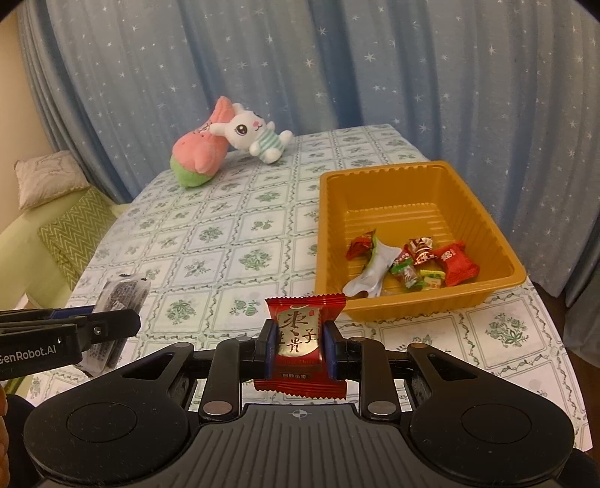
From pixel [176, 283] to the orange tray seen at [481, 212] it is 44.8 centimetres.
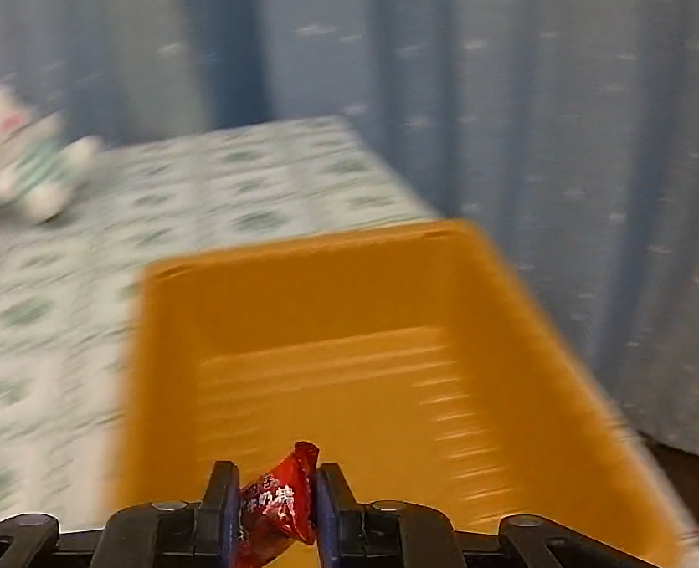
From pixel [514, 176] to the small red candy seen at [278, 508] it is 84.6 centimetres.
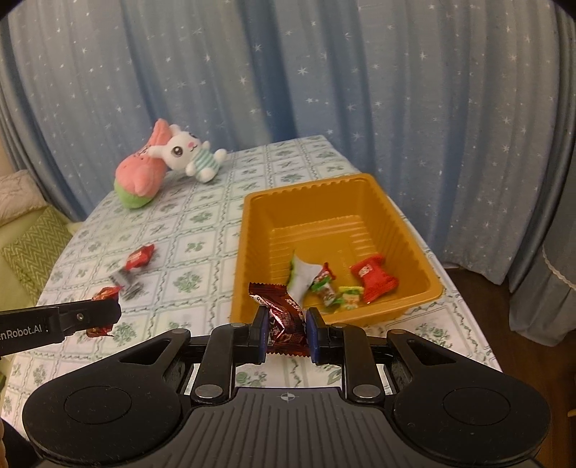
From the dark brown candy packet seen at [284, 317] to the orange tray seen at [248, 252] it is 22.0 centimetres.
